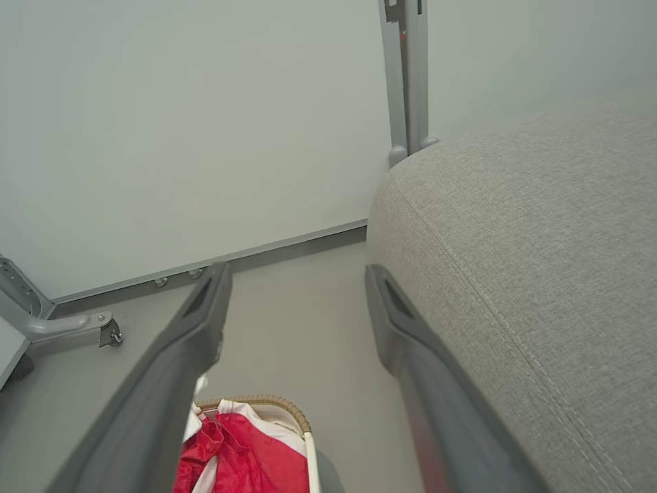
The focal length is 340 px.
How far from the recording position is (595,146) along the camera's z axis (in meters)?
0.34

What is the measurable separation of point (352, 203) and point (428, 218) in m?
0.44

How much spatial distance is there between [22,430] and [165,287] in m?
0.43

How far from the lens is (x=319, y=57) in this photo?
0.61m

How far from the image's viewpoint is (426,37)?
0.62 metres

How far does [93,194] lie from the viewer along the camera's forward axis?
2.186 ft

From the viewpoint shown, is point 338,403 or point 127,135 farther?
point 127,135

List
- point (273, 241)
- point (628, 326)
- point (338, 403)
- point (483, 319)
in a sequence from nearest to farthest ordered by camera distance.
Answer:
point (628, 326)
point (483, 319)
point (338, 403)
point (273, 241)

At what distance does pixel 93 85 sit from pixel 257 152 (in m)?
0.33

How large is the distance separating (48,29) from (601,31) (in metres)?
1.00

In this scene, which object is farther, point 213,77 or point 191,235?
point 191,235

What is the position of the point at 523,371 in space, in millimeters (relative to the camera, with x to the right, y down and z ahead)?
(125, 81, 231)

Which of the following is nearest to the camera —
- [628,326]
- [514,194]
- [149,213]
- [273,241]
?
[628,326]

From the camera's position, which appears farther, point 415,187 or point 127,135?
point 127,135

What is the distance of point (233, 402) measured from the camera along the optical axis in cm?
41.7

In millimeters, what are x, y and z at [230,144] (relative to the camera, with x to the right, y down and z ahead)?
(-199, -208, 665)

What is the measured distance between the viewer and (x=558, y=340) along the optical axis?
226 mm

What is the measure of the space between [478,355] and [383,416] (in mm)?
324

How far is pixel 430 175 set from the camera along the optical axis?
0.40 metres

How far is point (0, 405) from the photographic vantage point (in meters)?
0.66

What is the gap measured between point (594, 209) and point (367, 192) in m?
0.52

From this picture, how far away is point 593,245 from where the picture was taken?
0.26 m

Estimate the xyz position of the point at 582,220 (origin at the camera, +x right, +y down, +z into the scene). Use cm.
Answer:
(19.3, -2.0, 27.8)
